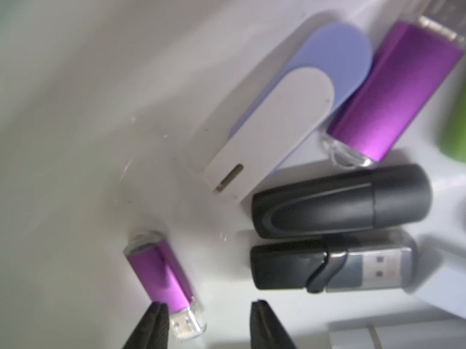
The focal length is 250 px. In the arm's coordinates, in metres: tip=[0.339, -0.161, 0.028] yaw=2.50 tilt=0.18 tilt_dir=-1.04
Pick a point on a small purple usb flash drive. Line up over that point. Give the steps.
Small purple usb flash drive: at (161, 279)
Spot straight below the gripper: (219, 272)
Offset right in the picture ≈ -0.025 m
Offset up in the picture ≈ -0.004 m
Picture right, in the arm's axes = (cos(yaw), sin(yaw)) = (cos(2.50), sin(2.50)) = (-0.801, 0.598)
Picture up, in the arm's axes = (-sin(yaw), cos(yaw)) = (-0.598, -0.801)
Move = offset right × picture right + offset up × picture up = -0.025 × (-0.801, 0.598) + (-0.004) × (-0.598, -0.801) = (0.022, -0.012) m
Goal = tip + move = (0.339, -0.161) + (0.022, -0.012) = (0.361, -0.173) m
Length of the move = √(0.022² + (-0.012)²) = 0.025 m
Lined up to begin with (within 0.02 m)? 0.025 ≥ 0.02, so no
